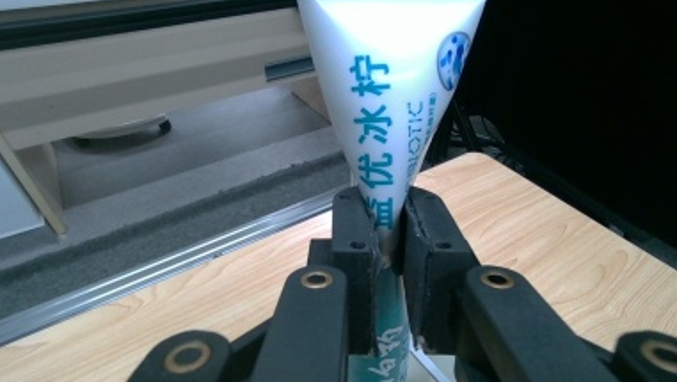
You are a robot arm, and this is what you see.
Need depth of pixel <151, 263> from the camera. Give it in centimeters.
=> 117.7 centimeters
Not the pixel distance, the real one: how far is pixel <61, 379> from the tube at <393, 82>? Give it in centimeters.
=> 39.4 centimeters
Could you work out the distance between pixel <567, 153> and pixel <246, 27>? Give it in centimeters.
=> 104.0 centimeters
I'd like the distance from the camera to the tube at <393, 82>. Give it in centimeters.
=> 7.7 centimeters
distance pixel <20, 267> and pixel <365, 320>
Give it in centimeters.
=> 146.2 centimeters
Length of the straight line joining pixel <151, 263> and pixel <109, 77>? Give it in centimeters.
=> 55.7 centimeters
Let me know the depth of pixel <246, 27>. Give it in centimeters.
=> 121.4 centimeters
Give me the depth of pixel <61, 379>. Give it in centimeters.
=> 32.6 centimeters
